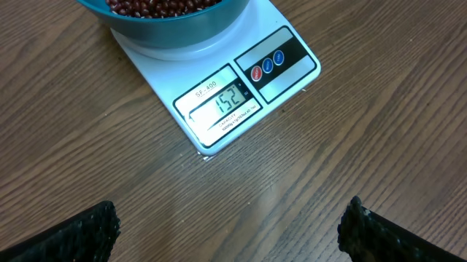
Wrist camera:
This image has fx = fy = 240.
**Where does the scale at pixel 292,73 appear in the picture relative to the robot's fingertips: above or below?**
above

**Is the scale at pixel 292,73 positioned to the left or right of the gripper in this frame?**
right

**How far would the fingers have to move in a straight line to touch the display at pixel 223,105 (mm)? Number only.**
143

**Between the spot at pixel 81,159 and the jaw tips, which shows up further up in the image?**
the spot at pixel 81,159

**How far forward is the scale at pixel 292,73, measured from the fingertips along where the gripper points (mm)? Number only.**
168

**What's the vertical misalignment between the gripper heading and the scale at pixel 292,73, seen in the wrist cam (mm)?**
21 up

